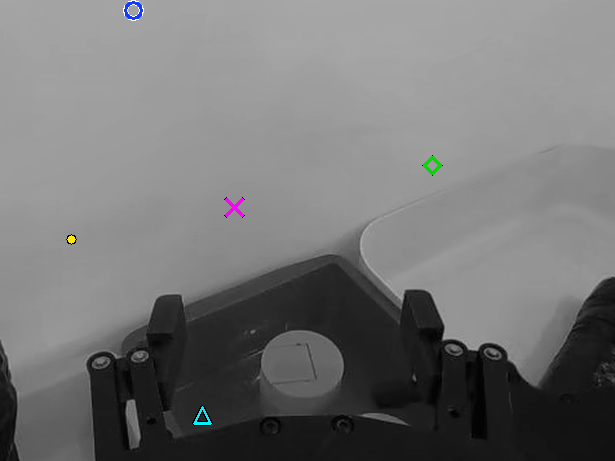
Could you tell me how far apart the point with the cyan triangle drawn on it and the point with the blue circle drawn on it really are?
26.7 centimetres.
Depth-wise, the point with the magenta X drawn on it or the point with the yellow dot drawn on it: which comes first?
The point with the yellow dot drawn on it.
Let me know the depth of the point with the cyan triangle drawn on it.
36.2 centimetres.
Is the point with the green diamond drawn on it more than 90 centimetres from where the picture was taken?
No.
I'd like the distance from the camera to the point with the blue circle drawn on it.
24.7 centimetres.
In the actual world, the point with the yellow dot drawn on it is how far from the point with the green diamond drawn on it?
29.9 centimetres.
